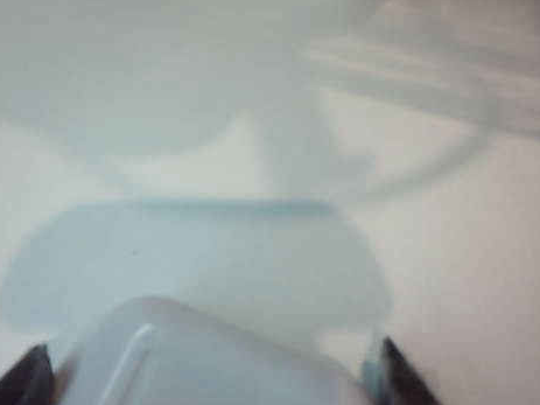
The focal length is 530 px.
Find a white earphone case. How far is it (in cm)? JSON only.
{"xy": [208, 384], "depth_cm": 8.6}
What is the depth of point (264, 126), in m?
0.131
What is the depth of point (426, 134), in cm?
12.9
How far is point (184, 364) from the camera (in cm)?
8.8
